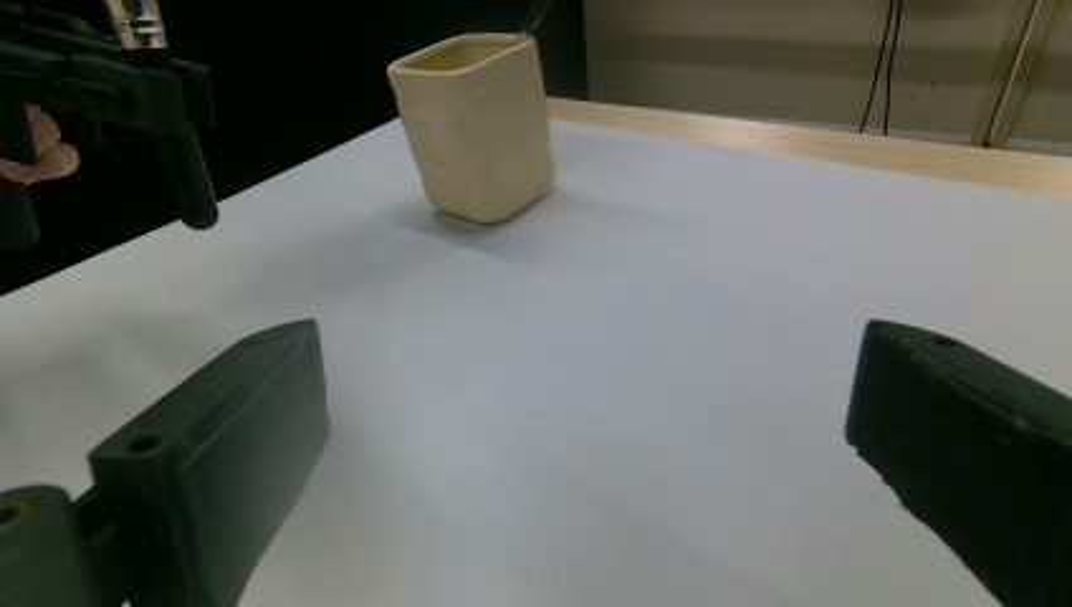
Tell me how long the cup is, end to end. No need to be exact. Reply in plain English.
The real-world length of the cup comes to approximately 135 millimeters.
